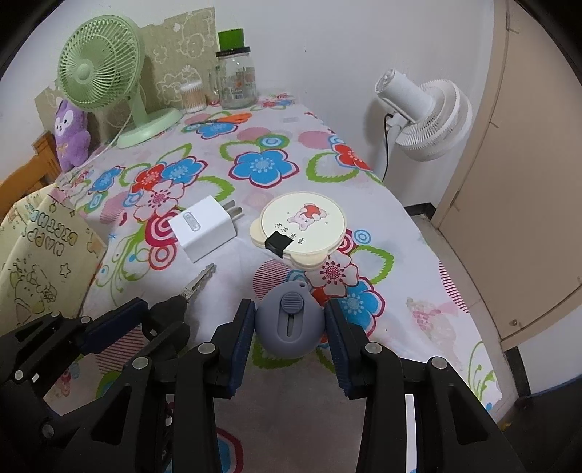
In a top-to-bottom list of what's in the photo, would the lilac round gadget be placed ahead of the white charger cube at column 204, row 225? No
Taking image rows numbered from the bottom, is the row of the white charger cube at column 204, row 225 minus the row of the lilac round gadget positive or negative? Positive
